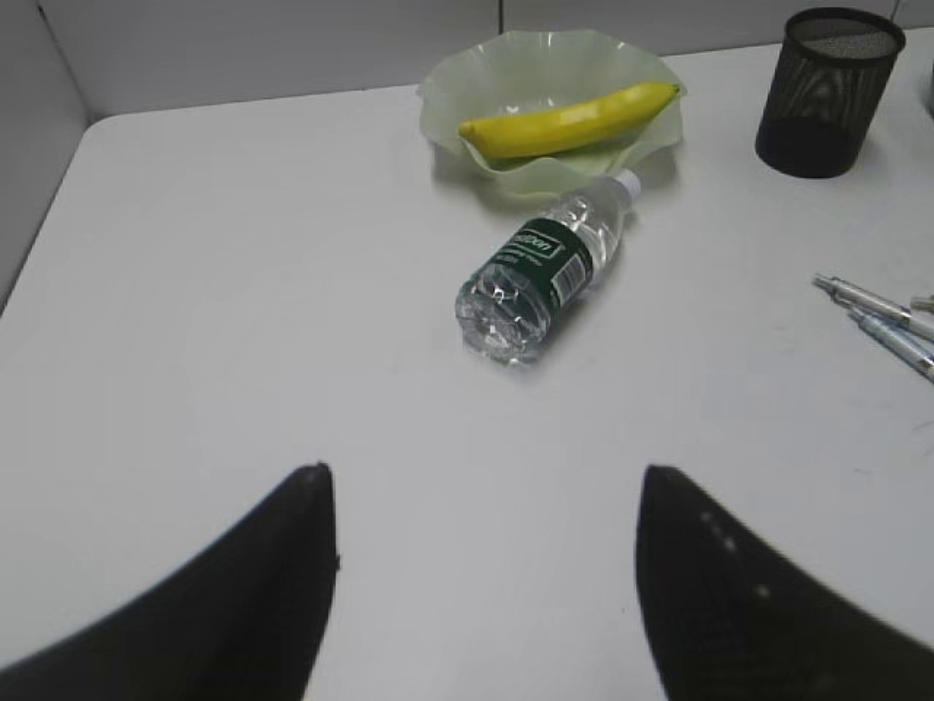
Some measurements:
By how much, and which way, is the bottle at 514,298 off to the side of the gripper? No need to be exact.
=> Roughly 1 in to the right for the bottle at 514,298.
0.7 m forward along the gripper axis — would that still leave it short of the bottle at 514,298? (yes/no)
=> no
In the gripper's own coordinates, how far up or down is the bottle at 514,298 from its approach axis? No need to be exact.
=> For the arm to point straight at the bottle at 514,298, its up/down shift in the gripper's own frame is 3 in down.
